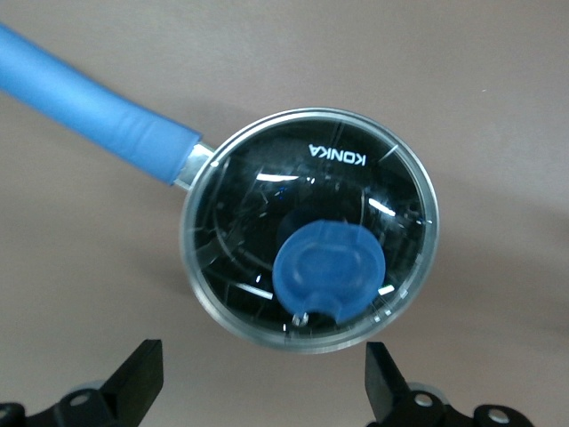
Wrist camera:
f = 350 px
lid pixel - <356, 205>
